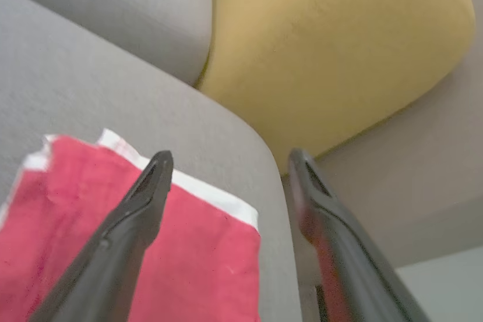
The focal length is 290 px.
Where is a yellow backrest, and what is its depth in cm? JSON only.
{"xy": [331, 31], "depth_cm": 41.5}
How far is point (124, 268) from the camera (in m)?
0.07
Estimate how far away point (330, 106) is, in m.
0.54
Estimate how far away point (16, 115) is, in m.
0.21
